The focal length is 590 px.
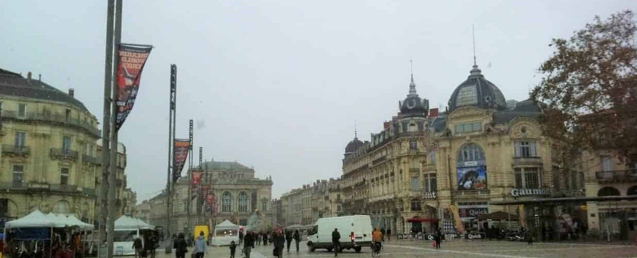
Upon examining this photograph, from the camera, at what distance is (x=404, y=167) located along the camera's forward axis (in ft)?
225

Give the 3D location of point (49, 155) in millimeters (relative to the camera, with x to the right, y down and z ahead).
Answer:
(-24012, 2319, 52469)

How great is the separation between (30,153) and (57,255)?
2624 cm

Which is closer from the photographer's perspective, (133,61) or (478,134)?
(133,61)

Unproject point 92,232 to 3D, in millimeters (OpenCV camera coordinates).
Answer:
(-15450, 7073, 40312)

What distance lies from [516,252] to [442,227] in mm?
31685

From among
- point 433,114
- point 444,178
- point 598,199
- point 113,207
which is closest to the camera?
point 113,207

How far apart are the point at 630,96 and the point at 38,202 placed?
1835 inches

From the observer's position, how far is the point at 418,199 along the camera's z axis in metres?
67.6

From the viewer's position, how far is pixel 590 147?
2627 cm

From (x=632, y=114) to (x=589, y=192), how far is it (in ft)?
100

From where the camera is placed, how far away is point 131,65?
1525 cm

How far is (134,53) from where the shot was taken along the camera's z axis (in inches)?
604

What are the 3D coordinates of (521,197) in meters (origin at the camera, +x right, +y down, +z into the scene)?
(20.06, 6.80, 58.19)

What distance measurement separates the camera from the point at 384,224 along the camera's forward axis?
74812 millimetres

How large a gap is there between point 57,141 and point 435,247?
3536cm

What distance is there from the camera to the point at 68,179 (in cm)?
5459

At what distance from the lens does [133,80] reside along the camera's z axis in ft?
50.0

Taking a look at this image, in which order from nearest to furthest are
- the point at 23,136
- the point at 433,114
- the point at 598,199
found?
1. the point at 598,199
2. the point at 23,136
3. the point at 433,114

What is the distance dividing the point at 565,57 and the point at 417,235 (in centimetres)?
3745

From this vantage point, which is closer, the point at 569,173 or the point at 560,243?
the point at 560,243

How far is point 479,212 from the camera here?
59.9m

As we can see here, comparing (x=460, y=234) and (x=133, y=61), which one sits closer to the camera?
(x=133, y=61)
